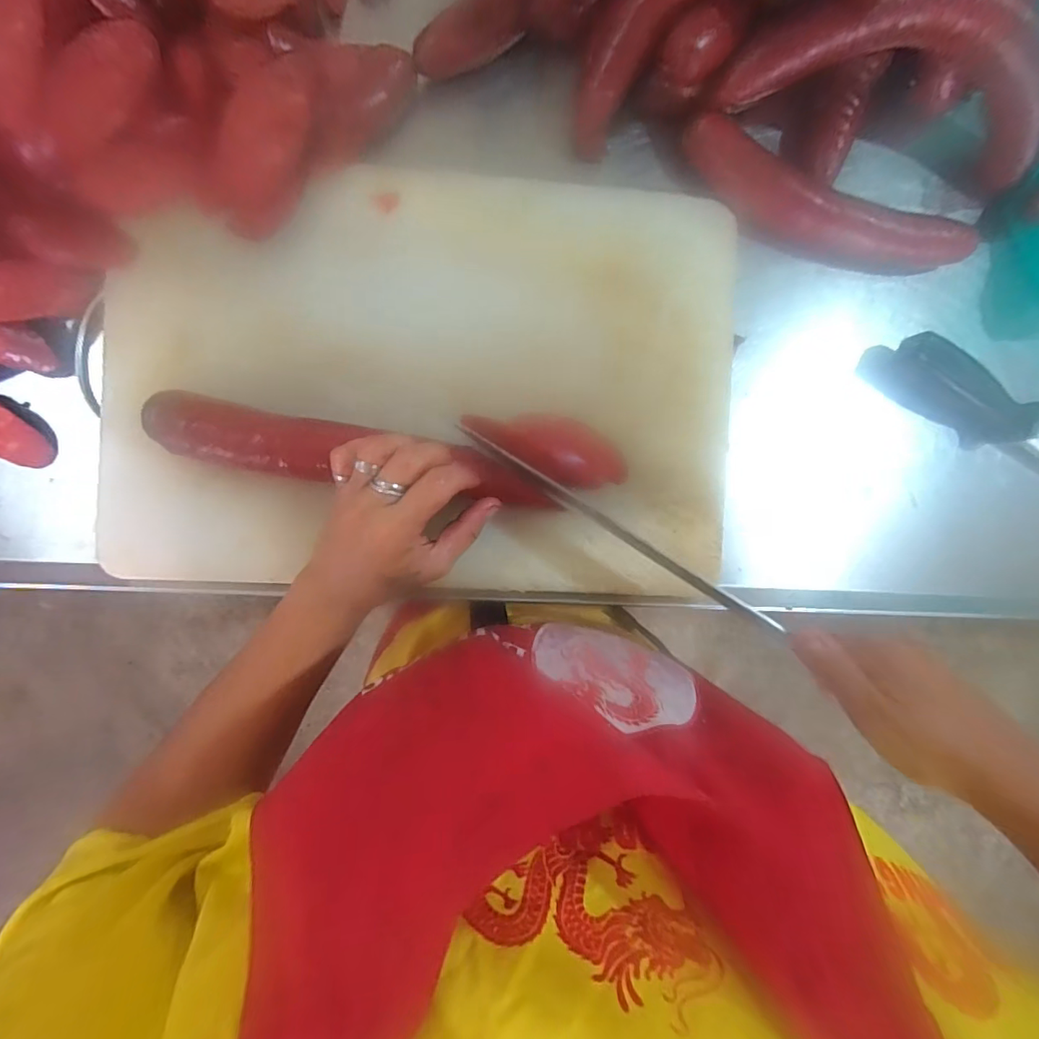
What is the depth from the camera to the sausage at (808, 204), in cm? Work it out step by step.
Edge pixels: (682, 131), (964, 259)
Real size parallel to the image plane: about 23.6 cm
Size in the image = sqrt((964 - 682)^2 + (259 - 131)^2) = 310 px
Focal length: about 500 px
Distance = focal length * real size / size in the image = 500 * 23.6 / 310 = 38.1 cm
